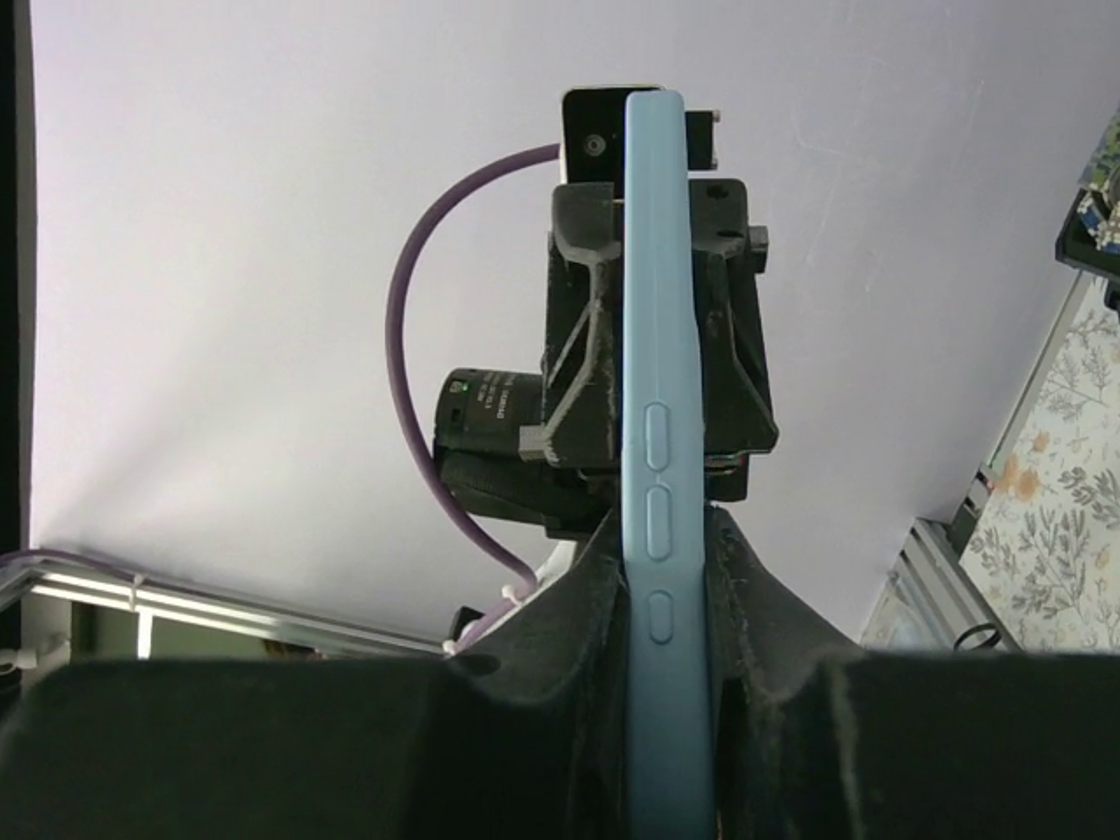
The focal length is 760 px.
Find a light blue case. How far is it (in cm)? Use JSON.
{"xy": [671, 725], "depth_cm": 9.6}
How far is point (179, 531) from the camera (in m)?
0.812
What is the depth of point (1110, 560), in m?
0.530
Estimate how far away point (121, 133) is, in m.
0.662
